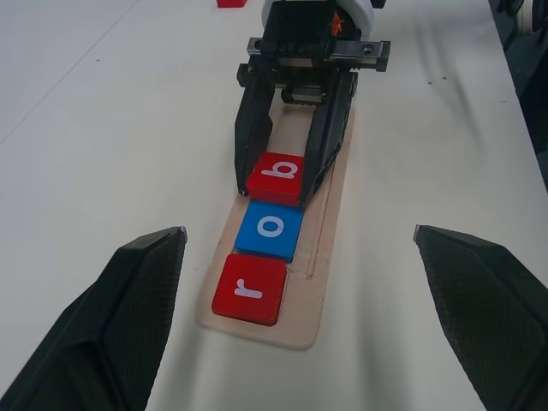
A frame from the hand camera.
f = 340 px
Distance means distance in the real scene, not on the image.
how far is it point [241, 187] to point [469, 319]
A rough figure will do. I get 13 centimetres.
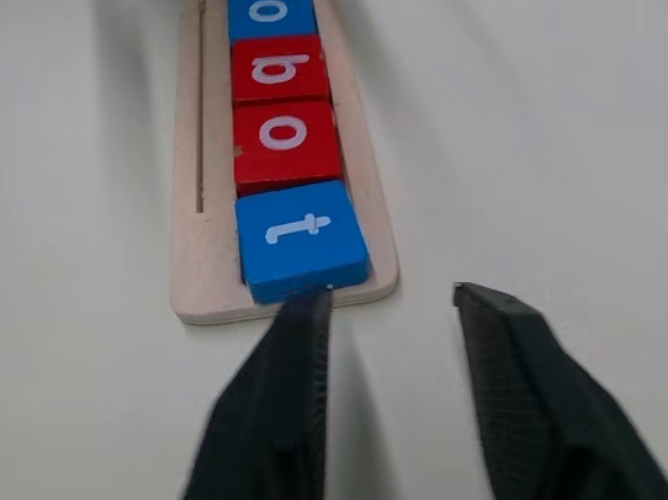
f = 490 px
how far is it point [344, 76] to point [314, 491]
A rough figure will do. I get 13 centimetres.
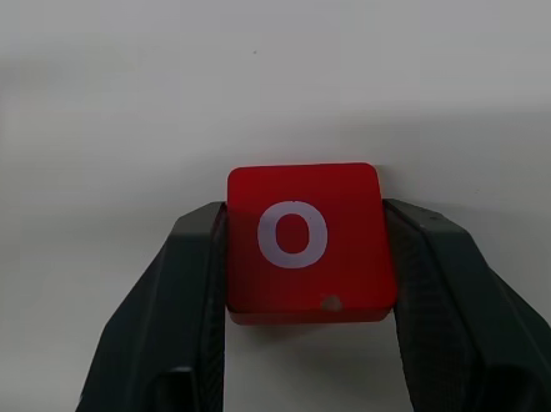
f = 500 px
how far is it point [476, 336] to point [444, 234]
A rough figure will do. I get 2 centimetres.
